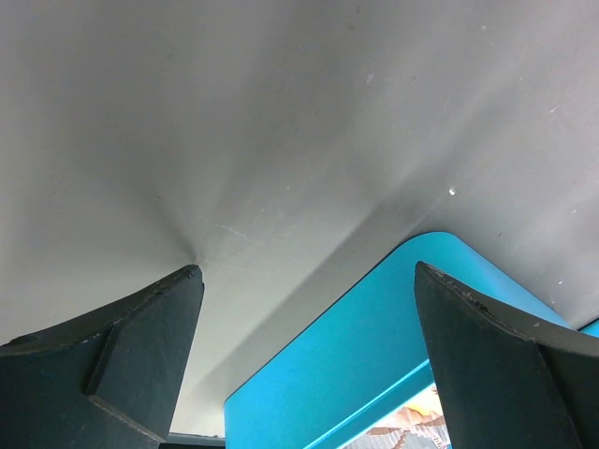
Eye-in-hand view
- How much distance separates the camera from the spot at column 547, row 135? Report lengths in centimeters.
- 15.2 cm.
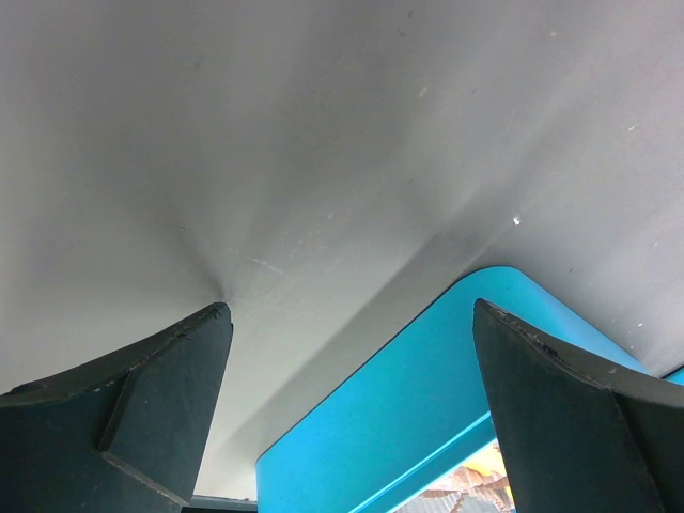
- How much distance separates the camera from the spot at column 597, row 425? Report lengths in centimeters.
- 7.2 cm.
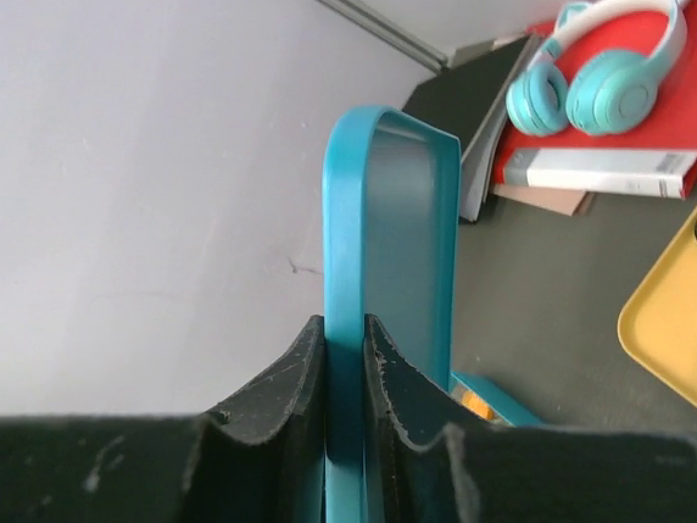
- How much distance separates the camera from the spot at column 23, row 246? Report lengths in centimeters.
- 72.7 cm.
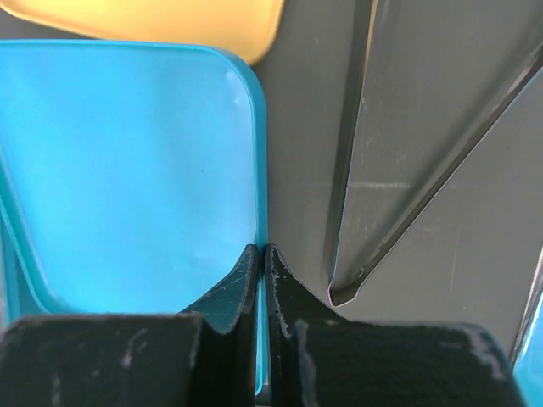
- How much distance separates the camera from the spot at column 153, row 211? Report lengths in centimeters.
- 19.4 cm.
